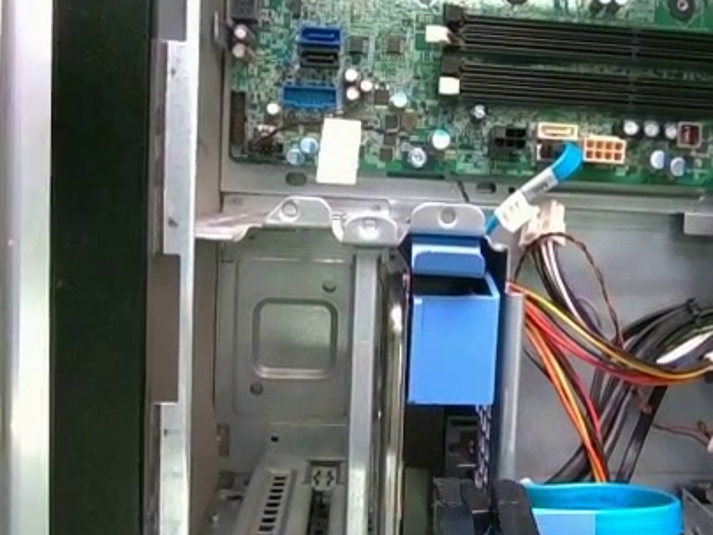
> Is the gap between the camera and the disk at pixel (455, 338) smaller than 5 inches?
no
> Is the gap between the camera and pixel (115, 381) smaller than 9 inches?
yes
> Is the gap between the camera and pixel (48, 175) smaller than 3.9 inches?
no
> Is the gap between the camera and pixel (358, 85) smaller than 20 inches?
yes
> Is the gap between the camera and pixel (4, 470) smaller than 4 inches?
no
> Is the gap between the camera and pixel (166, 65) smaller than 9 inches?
yes
